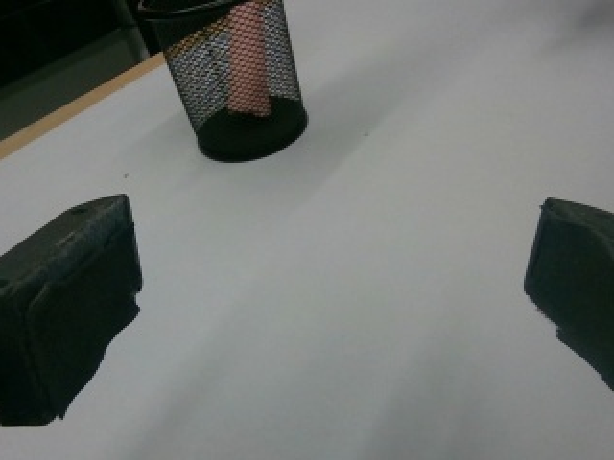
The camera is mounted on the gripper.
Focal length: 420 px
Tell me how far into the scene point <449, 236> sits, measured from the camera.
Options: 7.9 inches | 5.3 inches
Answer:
7.9 inches
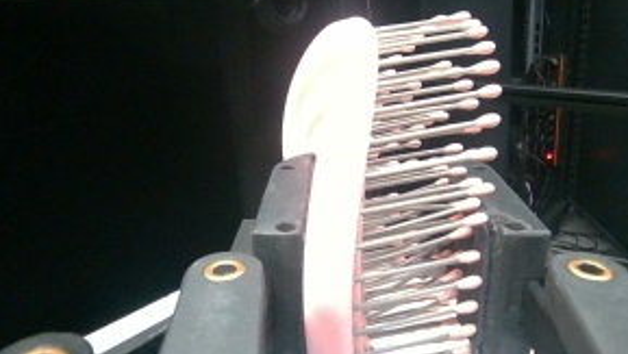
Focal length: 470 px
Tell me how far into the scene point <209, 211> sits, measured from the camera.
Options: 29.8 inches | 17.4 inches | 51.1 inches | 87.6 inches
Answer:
51.1 inches
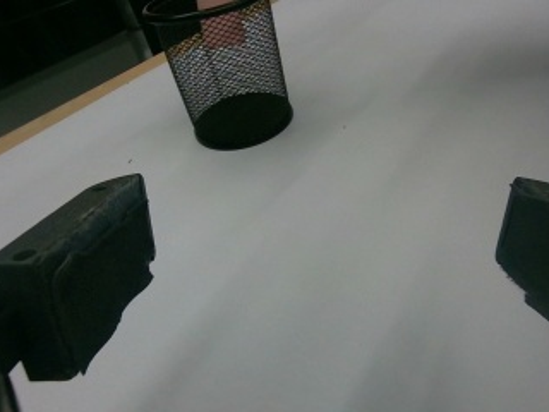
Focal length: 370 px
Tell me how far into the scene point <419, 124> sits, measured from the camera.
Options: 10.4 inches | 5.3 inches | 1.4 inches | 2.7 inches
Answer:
10.4 inches
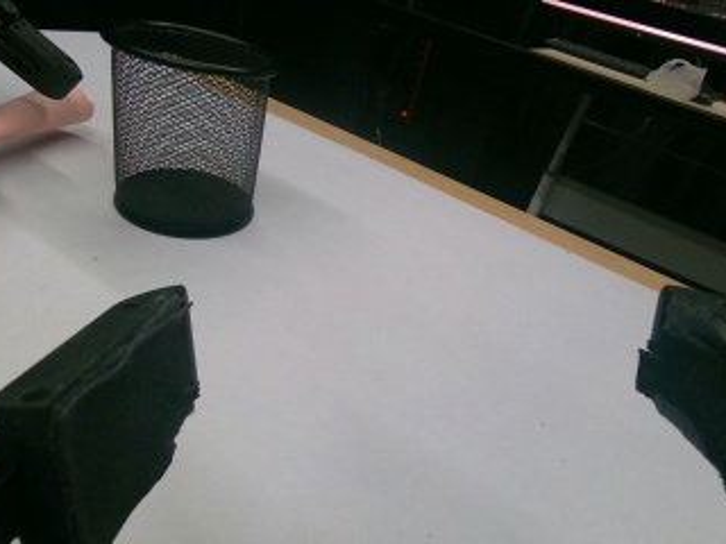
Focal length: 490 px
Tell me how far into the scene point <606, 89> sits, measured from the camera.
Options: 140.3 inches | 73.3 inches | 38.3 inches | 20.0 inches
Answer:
38.3 inches
